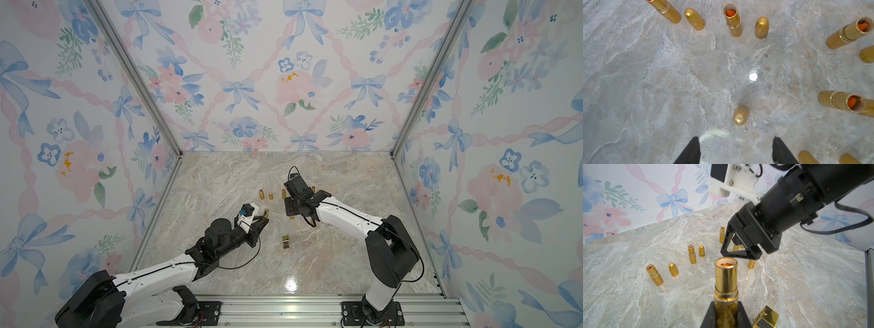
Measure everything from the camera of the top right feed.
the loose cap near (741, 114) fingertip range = 7.0 centimeters.
